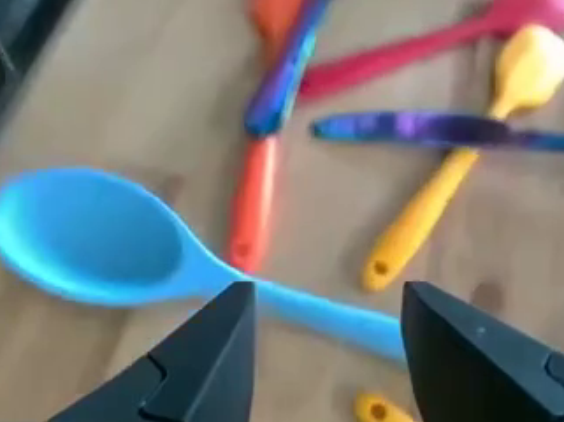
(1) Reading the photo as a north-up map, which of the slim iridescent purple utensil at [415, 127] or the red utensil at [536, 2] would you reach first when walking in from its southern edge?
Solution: the slim iridescent purple utensil
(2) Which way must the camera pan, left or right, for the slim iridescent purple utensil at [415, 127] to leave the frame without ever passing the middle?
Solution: left
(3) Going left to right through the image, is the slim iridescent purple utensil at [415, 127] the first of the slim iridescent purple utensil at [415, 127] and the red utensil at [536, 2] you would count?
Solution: yes
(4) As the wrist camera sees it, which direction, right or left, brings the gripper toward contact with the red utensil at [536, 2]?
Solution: right
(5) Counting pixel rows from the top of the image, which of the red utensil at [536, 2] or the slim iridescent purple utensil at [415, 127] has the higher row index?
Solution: the slim iridescent purple utensil
